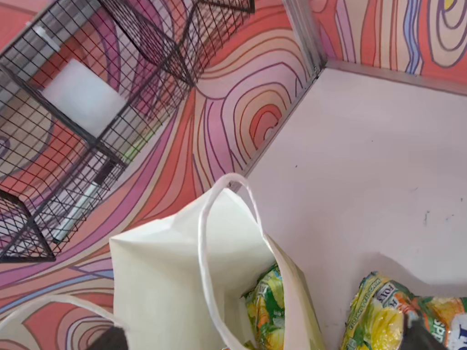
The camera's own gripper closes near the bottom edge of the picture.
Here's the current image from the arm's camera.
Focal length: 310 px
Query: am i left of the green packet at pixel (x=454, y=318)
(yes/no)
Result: Yes
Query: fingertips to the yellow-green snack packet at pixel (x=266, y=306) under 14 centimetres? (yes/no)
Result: No
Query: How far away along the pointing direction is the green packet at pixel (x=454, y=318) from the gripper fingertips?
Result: About 6.5 inches
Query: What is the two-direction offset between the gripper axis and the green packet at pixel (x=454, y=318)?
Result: Right 8.1 inches, down 7.6 inches
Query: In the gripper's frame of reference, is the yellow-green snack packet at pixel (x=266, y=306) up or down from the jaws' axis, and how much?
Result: Down 9.2 inches
